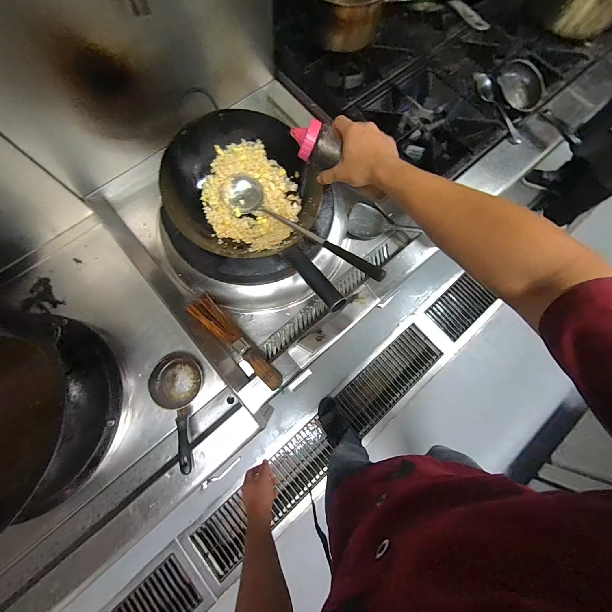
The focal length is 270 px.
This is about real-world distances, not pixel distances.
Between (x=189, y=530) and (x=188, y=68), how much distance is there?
5.577 ft

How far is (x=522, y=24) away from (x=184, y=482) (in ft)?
4.98

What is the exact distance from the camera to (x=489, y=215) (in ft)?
0.92

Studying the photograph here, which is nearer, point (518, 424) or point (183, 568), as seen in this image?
point (183, 568)

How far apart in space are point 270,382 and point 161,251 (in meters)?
0.43

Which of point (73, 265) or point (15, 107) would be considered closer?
point (15, 107)

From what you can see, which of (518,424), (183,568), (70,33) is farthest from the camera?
(518,424)

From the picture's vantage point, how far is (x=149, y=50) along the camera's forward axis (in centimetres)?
63.6

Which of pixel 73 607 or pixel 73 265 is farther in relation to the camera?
pixel 73 607

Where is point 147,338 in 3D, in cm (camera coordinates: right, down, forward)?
(-39.4, 8.0, 67.2)

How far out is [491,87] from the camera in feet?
2.25

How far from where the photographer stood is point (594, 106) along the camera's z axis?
2.720 ft

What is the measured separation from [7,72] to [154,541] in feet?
5.23

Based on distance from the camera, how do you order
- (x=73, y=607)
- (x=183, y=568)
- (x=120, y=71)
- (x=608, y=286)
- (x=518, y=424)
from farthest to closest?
(x=518, y=424), (x=183, y=568), (x=73, y=607), (x=120, y=71), (x=608, y=286)

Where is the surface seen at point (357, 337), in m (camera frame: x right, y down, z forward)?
(0.268, 0.161, 1.404)

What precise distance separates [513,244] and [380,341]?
1.18 m

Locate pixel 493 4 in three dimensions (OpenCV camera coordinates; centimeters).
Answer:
(59.0, -95.1, 85.4)

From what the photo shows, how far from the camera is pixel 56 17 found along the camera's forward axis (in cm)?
53.0

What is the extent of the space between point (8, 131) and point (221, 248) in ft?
1.68

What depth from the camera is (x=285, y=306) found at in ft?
2.21

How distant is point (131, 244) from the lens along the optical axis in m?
0.66

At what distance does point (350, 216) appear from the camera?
0.71 metres

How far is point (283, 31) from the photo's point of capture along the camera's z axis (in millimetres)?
666
